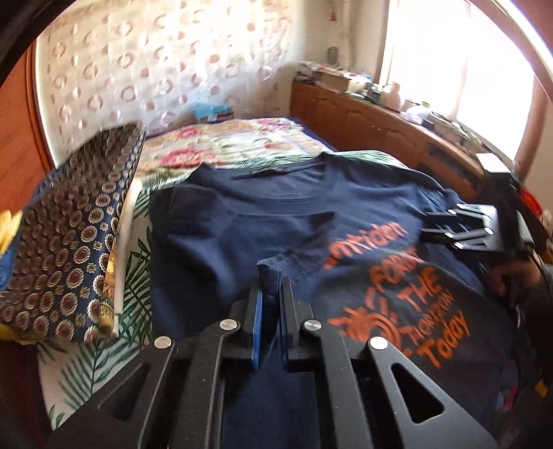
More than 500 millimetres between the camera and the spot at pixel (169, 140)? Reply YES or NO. YES
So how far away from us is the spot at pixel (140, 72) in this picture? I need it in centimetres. 110.3 centimetres
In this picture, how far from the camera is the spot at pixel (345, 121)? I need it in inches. 57.6 inches
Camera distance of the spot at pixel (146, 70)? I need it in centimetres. 112.1 centimetres
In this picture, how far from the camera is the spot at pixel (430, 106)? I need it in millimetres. 1055 millimetres
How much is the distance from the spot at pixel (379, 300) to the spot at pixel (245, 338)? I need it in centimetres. 15.4 centimetres
